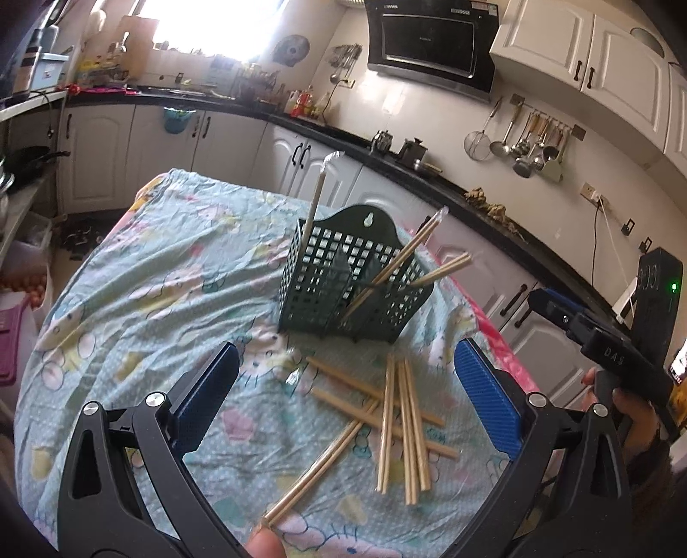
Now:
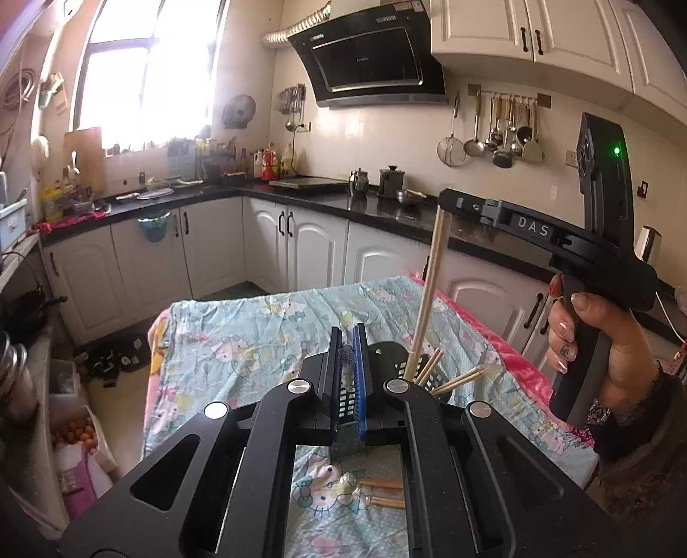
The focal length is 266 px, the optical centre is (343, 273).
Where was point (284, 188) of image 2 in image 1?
[311, 124]
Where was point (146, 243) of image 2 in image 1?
[163, 132]
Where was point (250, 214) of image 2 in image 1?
[269, 139]
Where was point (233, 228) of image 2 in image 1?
[248, 148]
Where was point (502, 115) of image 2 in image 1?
[535, 130]
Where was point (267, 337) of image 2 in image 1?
[254, 215]
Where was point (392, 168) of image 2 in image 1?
[417, 140]
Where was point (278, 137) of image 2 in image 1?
[320, 84]
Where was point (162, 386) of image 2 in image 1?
[134, 219]
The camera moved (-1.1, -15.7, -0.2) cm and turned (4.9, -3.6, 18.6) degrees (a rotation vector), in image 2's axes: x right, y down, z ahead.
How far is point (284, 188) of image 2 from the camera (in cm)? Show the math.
Match in image 1: (311, 124)
Lens distortion: too large to triangulate
Depth ~ 133.5 cm
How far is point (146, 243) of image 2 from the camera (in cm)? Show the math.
Match in image 1: (163, 132)
Lens distortion: too large to triangulate
Depth ~ 109.6 cm
